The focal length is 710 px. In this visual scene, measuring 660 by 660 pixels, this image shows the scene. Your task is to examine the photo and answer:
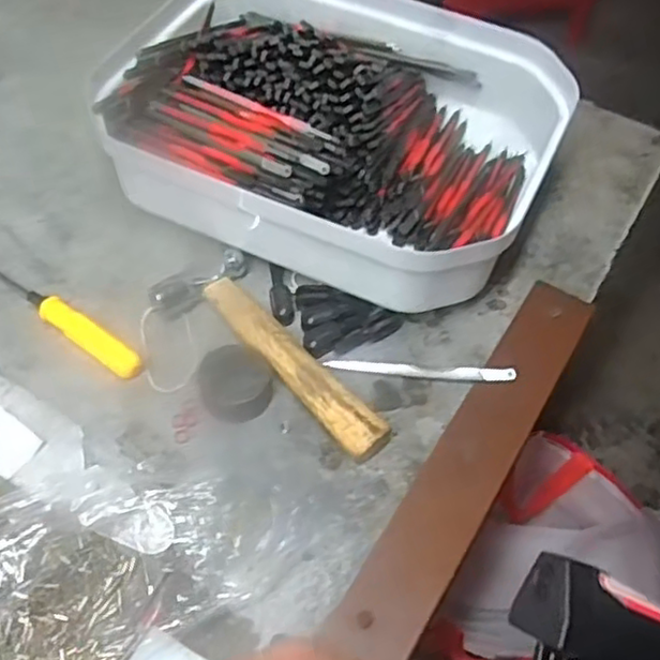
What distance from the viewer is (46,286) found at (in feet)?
1.401

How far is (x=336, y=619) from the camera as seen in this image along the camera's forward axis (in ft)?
1.045

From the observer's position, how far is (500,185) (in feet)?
1.595

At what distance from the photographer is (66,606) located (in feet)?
1.027

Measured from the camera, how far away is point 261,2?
0.524 meters

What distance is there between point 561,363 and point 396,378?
0.311ft

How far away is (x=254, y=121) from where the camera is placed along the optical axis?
439 mm

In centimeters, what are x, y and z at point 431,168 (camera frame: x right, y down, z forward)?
(6.8, -10.8, 48.5)

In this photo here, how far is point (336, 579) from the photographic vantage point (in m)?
0.334

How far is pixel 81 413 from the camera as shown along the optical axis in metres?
0.381

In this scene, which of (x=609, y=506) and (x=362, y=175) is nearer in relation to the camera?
(x=362, y=175)

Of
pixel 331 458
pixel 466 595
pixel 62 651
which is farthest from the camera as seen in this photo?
pixel 466 595

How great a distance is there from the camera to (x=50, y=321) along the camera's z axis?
40.5cm

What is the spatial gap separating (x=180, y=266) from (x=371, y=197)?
12.9cm

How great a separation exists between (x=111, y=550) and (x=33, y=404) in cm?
10.0

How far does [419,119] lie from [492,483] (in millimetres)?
266

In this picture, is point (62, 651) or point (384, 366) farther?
point (384, 366)

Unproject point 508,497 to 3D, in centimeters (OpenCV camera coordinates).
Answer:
(24.4, 23.0, 97.5)

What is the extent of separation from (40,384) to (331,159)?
214 millimetres

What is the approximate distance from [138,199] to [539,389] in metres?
0.266

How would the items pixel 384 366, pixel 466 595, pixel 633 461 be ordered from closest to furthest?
pixel 384 366
pixel 466 595
pixel 633 461

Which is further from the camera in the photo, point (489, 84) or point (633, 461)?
point (633, 461)

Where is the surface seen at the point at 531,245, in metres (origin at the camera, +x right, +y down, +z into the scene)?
(0.132, -0.055, 0.471)
